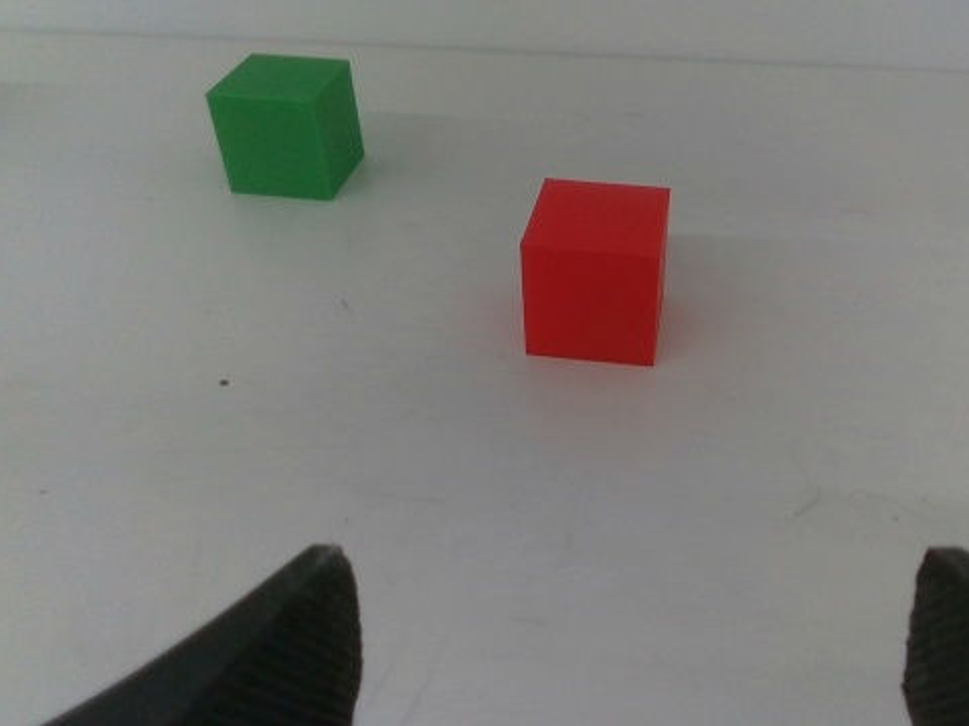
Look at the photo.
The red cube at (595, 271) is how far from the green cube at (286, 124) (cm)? 18.9 centimetres.
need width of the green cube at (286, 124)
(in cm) 7.0 centimetres.
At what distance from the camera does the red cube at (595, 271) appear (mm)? 329 millimetres.
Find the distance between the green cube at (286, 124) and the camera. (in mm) 425 millimetres.
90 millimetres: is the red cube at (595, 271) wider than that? No.
